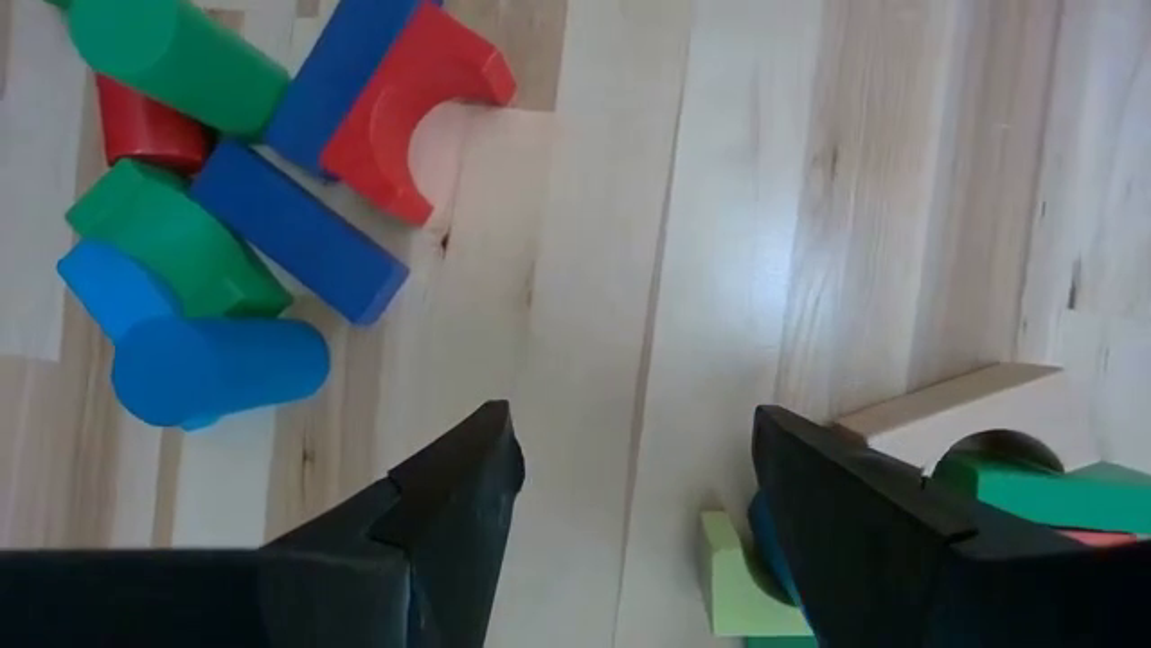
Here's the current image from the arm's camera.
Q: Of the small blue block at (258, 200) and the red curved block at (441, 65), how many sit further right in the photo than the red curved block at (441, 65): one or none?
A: none
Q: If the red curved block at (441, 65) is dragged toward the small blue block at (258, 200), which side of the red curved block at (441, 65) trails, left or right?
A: right
